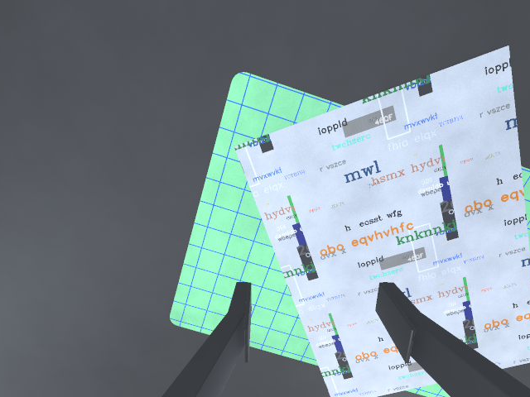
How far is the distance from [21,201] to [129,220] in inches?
3.81

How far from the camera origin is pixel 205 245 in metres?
0.245

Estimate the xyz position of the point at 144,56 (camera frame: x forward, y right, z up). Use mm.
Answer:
(202, -90, 107)

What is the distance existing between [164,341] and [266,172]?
0.677 feet

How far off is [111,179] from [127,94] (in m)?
0.072

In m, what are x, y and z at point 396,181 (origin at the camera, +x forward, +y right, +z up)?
(0.223, 0.108, 0.014)

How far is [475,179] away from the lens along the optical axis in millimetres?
221

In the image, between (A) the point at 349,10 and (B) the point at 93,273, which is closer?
(A) the point at 349,10

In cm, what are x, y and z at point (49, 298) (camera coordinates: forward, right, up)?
(26.7, -21.4, -10.0)

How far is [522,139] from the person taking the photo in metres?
0.212

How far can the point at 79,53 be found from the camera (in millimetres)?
202

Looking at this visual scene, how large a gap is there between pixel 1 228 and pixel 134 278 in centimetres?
12.7

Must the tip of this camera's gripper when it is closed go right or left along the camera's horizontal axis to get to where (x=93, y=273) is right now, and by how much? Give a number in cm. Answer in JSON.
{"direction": "left", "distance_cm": 19.3}

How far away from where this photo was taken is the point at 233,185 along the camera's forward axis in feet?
0.749

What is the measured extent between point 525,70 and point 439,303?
0.201 metres

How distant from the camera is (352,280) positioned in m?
0.251

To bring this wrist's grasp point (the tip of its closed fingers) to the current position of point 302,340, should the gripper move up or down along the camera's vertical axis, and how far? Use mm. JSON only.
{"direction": "down", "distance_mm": 84}

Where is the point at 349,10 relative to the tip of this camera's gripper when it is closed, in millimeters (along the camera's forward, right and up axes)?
(28, 29, 190)

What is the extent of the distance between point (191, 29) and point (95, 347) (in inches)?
12.52

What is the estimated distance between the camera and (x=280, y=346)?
275 mm

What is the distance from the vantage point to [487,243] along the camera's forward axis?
0.237 metres

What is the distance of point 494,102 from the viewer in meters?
0.204
